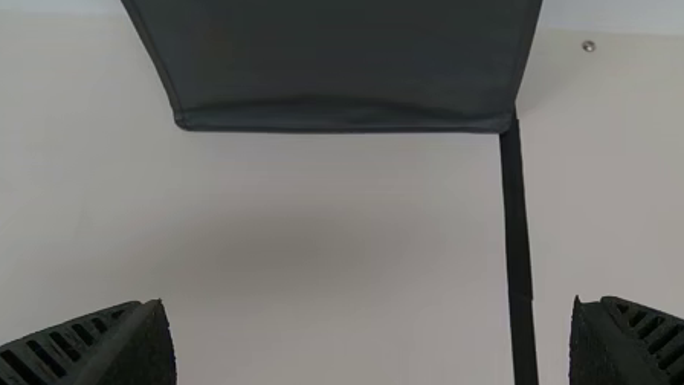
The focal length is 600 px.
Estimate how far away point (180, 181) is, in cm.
50.3
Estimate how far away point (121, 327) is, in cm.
10.1
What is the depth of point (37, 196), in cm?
49.2
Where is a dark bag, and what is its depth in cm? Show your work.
Location: (358, 22)
Endpoints: (133, 22), (535, 22)
Apparent size = 535 - 133 = 402 px
Actual size ~ 29.0 cm
Distance from the camera = focal length * actual size / apparent size = 600 * 29.0 / 402 = 43.3 cm
